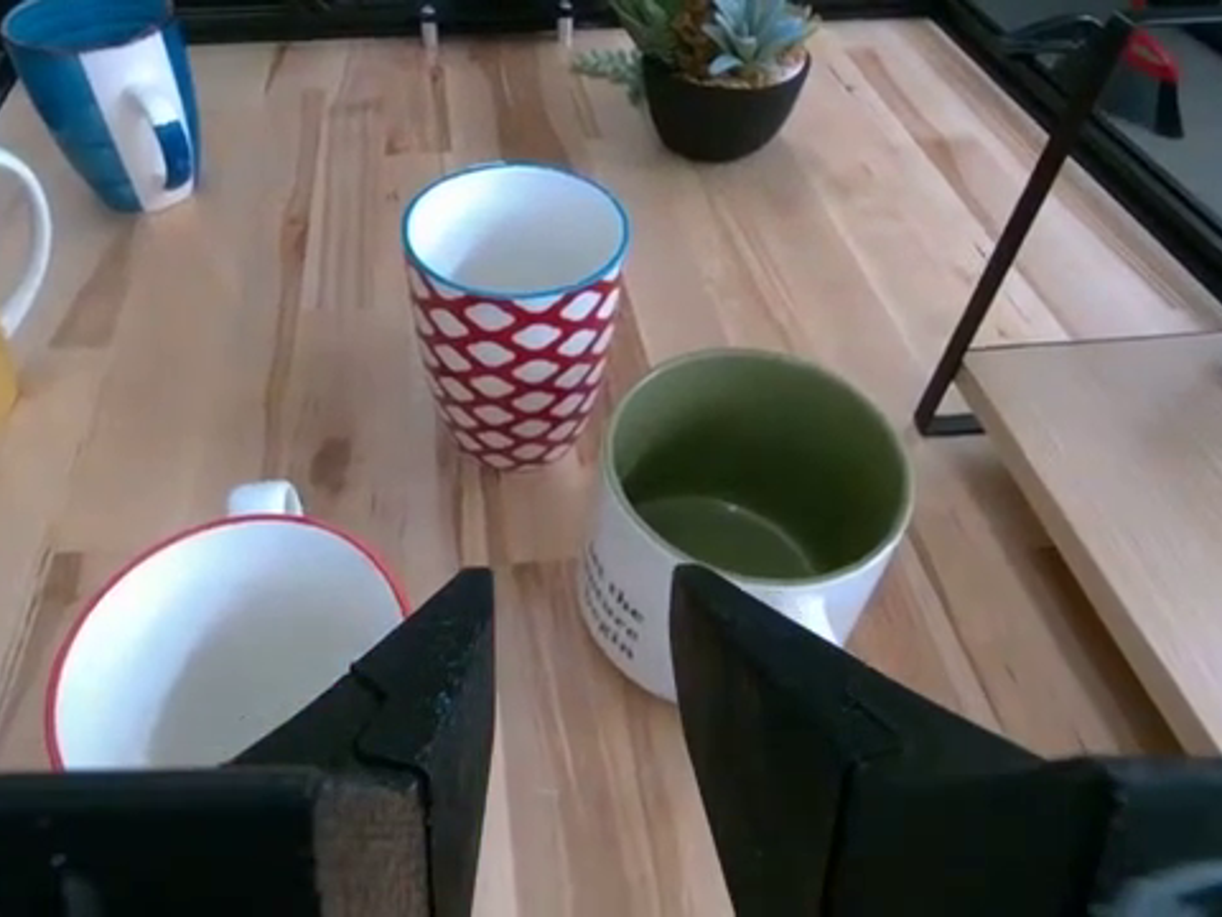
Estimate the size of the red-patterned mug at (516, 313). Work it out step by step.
True size: about 12.4 cm
Opposite edges: (516, 164), (516, 467)
Size in pixels = 467 - 164 = 303 px
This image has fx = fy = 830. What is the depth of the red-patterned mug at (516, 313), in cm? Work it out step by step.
Distance = focal length * true size / size in pixels = 830 * 12.4 / 303 = 34.0 cm
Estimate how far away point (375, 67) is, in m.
0.618
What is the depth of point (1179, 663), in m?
0.258
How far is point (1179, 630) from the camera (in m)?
0.266
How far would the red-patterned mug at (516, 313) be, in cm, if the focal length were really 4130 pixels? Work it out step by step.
Distance = focal length * true size / size in pixels = 4130 * 12.4 / 303 = 169.0 cm
